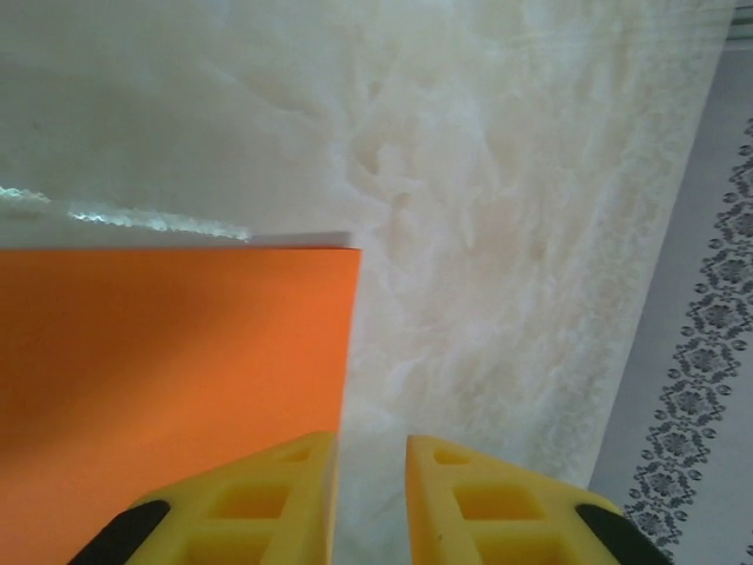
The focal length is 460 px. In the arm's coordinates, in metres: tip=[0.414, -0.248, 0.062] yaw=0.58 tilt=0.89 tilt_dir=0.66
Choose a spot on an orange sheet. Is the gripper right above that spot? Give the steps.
Orange sheet: pixel (155, 365)
Spot straight below the gripper: (243, 379)
Offset right in the image ≈ -0.021 m
Offset up in the image ≈ 0.014 m
Image right, in the arm's axes = (cos(yaw), sin(yaw)) = (cos(0.58), sin(0.58)) = (0.836, 0.548)
Image up, in the arm's axes = (-sin(yaw), cos(yaw)) = (-0.548, 0.836)
Move = offset right × image right + offset up × image up = -0.021 × (0.836, 0.548) + 0.014 × (-0.548, 0.836) = (-0.025, 0.000) m
New position = tip + move = (0.414, -0.248) + (-0.025, 0.000) = (0.389, -0.248) m
Distance to move = √((-0.025)² + 0.000²) = 0.025 m
Lined up (within 0.02 m)? 0.025 ≥ 0.02, so no
